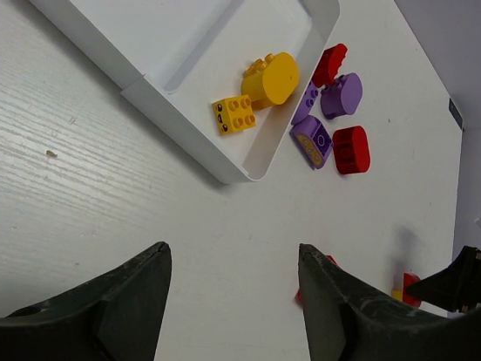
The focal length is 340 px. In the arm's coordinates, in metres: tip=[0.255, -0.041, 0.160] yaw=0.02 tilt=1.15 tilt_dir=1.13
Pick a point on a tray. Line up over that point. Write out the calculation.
Tray: pixel (178, 56)
Where the gripper would land: (100, 244)
Offset right in the picture ~ 0.057 m
Offset up in the picture ~ 0.164 m
Picture right, in the arm's axes = (cos(yaw), sin(yaw)) = (cos(0.02), sin(0.02)) = (1.000, 0.020)
Picture up, in the arm's axes = (-sin(yaw), cos(yaw)) = (-0.020, 1.000)
Move = offset right * picture right + offset up * picture up = 0.057 * (1.000, 0.020) + 0.164 * (-0.020, 1.000) = (0.054, 0.165) m
New position = tip + move = (0.255, -0.041) + (0.054, 0.165) = (0.309, 0.124) m
Distance to move = sqrt(0.054**2 + 0.165**2) = 0.174 m
Lined up to begin with (within 0.02 m)? 0.174 >= 0.02, so no
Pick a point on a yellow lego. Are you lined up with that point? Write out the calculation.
Yellow lego: pixel (233, 115)
Where the gripper would land: (100, 244)
Offset right in the picture ~ 0.109 m
Offset up in the picture ~ 0.119 m
Picture right, in the arm's axes = (cos(yaw), sin(yaw)) = (cos(0.02), sin(0.02)) = (1.000, 0.020)
Picture up, in the arm's axes = (-sin(yaw), cos(yaw)) = (-0.020, 1.000)
Move = offset right * picture right + offset up * picture up = 0.109 * (1.000, 0.020) + 0.119 * (-0.020, 1.000) = (0.107, 0.121) m
New position = tip + move = (0.255, -0.041) + (0.107, 0.121) = (0.362, 0.080) m
Distance to move = sqrt(0.107**2 + 0.121**2) = 0.162 m
Lined up (within 0.02 m)? 0.162 >= 0.02, so no
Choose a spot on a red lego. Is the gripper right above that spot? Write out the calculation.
Red lego: pixel (328, 65)
Where the gripper would land: (100, 244)
Offset right in the picture ~ 0.248 m
Offset up in the picture ~ 0.211 m
Picture right, in the arm's axes = (cos(yaw), sin(yaw)) = (cos(0.02), sin(0.02)) = (1.000, 0.020)
Picture up, in the arm's axes = (-sin(yaw), cos(yaw)) = (-0.020, 1.000)
Move = offset right * picture right + offset up * picture up = 0.248 * (1.000, 0.020) + 0.211 * (-0.020, 1.000) = (0.244, 0.216) m
New position = tip + move = (0.255, -0.041) + (0.244, 0.216) = (0.499, 0.175) m
Distance to move = sqrt(0.244**2 + 0.216**2) = 0.326 m
Lined up (within 0.02 m)? 0.326 >= 0.02, so no
